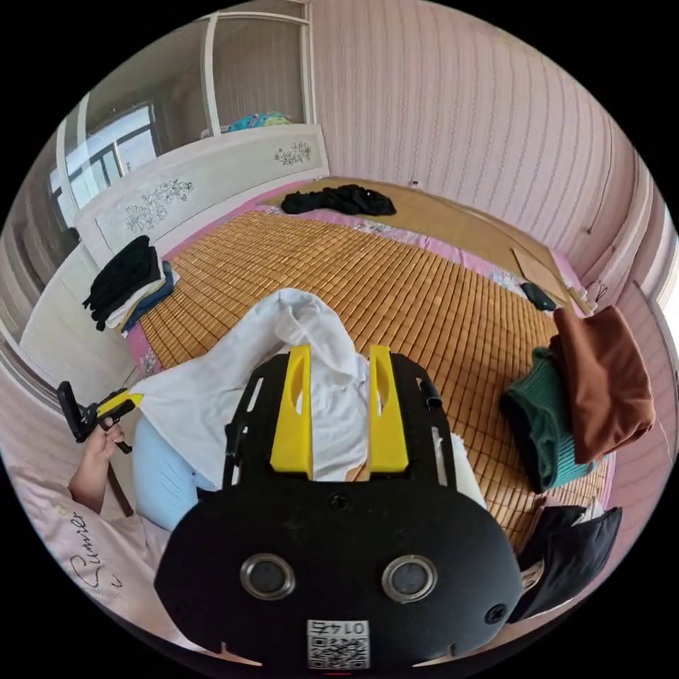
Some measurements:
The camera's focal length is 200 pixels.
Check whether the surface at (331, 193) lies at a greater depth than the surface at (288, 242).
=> yep
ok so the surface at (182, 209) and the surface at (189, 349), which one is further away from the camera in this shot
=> the surface at (182, 209)
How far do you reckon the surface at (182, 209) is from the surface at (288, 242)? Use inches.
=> approximately 28.2 inches
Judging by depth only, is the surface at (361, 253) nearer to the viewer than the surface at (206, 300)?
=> nope
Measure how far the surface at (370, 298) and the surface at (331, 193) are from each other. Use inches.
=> approximately 31.0 inches
